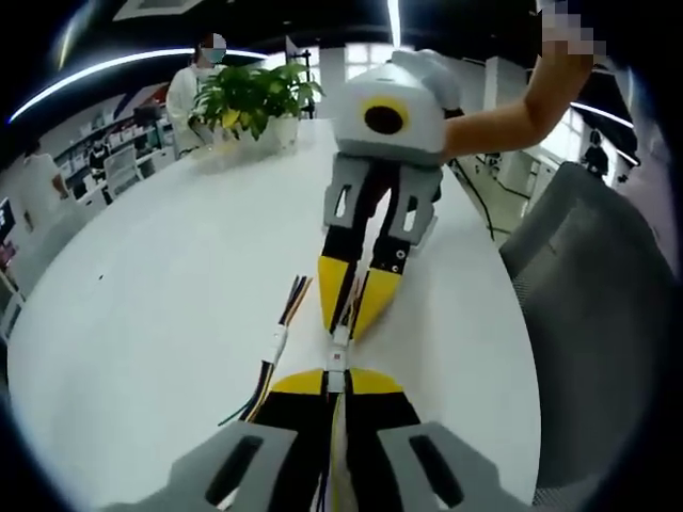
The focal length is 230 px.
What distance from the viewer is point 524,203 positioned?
241.2 centimetres

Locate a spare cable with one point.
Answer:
[280,339]

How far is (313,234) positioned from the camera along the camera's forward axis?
283mm

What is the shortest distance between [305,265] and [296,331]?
0.082m

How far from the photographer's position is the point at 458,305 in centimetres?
19.6

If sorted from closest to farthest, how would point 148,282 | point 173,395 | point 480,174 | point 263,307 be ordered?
point 173,395 → point 263,307 → point 148,282 → point 480,174

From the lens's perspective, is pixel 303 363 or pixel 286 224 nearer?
pixel 303 363

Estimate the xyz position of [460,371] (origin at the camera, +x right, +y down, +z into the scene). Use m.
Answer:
(0.096, 0.085, 0.146)

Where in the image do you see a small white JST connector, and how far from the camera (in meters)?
[335, 355], 0.131 meters

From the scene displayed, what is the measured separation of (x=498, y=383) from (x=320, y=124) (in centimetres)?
150.7

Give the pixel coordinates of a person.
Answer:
(195, 85)

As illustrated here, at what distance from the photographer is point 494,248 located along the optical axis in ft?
0.868

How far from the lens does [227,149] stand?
53.6 centimetres

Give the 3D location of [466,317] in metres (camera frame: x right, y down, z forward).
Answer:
(0.120, 0.050, 0.185)

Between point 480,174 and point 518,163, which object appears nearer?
point 518,163

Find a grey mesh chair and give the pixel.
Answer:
(598, 320)

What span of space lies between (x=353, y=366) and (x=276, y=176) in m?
0.431

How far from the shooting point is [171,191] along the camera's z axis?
1.543ft

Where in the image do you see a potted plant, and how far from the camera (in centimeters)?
[254, 101], 47.0 centimeters

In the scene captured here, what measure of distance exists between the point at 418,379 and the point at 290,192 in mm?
353

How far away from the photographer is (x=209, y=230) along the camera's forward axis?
30.0 cm

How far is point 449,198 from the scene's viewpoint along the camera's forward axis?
37.5 cm

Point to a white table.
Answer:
(139, 309)
